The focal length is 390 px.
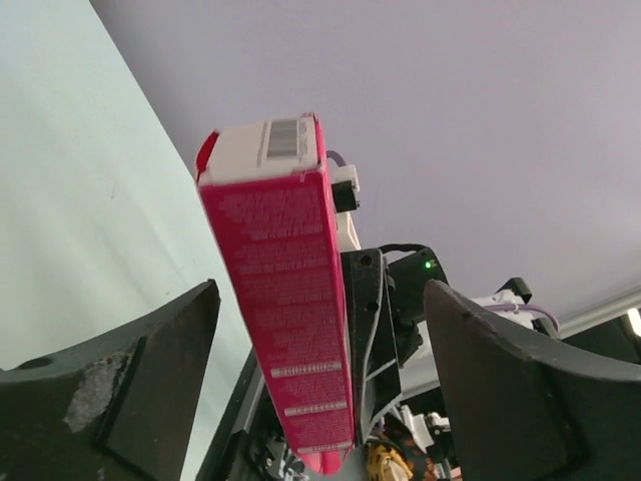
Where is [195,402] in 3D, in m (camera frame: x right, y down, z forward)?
(-0.040, 0.050, 0.121)

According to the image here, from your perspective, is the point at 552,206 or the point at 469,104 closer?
the point at 469,104

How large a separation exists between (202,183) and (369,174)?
27.80 inches

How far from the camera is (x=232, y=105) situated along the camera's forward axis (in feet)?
2.489

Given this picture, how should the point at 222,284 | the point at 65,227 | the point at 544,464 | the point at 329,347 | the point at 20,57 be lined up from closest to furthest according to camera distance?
the point at 544,464 < the point at 329,347 < the point at 65,227 < the point at 20,57 < the point at 222,284

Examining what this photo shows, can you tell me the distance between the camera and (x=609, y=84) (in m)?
0.713

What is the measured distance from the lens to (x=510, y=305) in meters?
0.479

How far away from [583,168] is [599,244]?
167 millimetres

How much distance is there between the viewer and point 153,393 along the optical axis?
0.091 meters

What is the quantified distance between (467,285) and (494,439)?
813mm

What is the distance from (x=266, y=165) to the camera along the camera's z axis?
0.346ft

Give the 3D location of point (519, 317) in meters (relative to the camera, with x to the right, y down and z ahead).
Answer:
(0.237, 0.089, 0.473)

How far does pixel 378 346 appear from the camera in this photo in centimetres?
26.3

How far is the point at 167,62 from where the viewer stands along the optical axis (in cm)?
74.0

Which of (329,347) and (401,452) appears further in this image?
(401,452)

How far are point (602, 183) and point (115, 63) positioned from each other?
92.4cm

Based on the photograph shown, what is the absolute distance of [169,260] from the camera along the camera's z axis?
0.536 meters

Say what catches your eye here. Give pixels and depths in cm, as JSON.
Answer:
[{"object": "held pink carton", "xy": [285, 301], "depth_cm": 13.1}]
